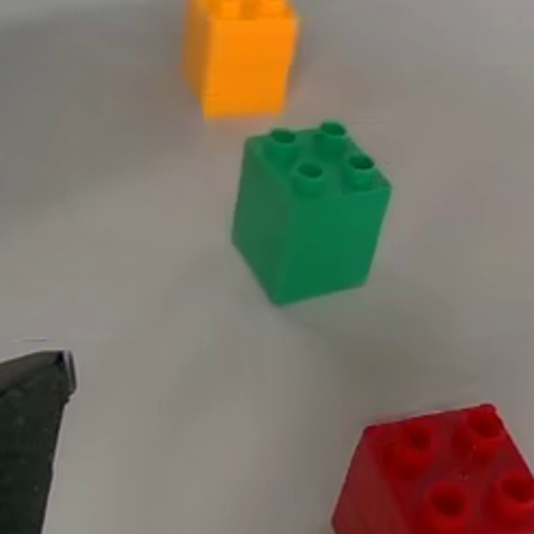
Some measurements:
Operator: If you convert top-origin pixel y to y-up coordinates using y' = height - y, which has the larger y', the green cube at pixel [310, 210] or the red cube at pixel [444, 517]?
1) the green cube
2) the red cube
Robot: 1) the green cube
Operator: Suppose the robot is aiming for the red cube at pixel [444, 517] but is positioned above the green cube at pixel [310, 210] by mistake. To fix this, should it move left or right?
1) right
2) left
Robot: 1) right
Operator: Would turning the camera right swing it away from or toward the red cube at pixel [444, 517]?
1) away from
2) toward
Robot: 2) toward
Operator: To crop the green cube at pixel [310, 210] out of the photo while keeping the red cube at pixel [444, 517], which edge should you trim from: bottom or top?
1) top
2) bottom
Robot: 1) top
